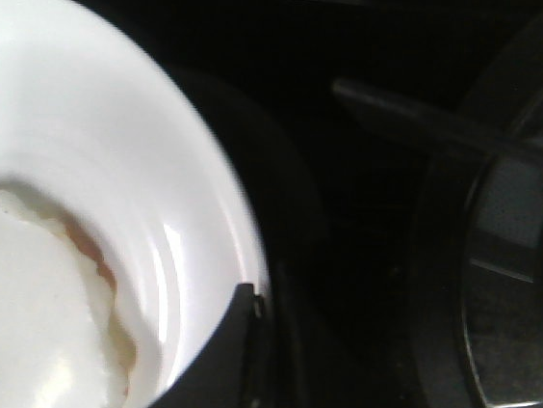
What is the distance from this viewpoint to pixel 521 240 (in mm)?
119

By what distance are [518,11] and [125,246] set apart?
0.127 m

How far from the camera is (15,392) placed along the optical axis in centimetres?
14.6

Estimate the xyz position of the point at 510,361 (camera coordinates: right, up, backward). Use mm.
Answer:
(59, -39, -121)

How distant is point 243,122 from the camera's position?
0.499ft

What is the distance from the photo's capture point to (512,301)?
12.0 centimetres

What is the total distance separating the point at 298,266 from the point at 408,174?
42mm

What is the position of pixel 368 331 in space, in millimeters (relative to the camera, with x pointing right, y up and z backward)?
(28, -36, -138)

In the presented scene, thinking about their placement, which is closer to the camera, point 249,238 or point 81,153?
point 249,238

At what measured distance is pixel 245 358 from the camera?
8.1 cm

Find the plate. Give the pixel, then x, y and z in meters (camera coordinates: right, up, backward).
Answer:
[100,141], at (-0.051, 0.019, -0.141)

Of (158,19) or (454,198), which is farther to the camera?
(158,19)

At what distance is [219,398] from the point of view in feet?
0.226

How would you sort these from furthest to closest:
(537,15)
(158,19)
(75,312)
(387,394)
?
(158,19) → (75,312) → (537,15) → (387,394)

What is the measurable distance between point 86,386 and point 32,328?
2.4cm

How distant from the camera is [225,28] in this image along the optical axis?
6.09 inches

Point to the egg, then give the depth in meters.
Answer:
[23,314], 0.145 meters

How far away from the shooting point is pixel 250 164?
0.494 feet

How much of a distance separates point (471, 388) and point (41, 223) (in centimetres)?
12.9
